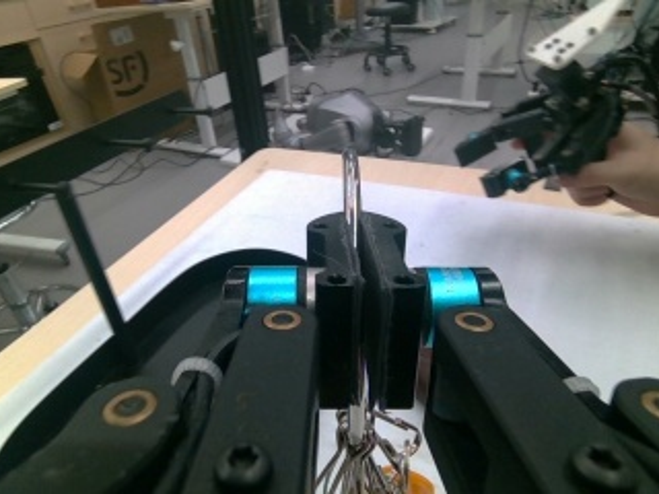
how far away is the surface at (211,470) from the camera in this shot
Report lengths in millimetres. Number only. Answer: 47
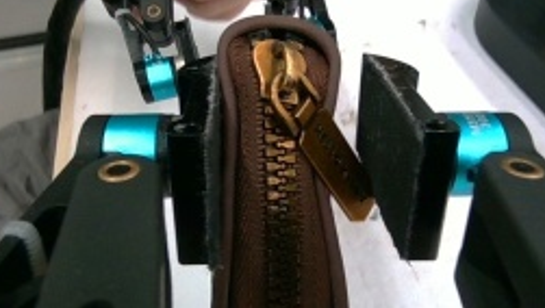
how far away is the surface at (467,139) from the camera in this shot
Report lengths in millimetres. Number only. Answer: 89
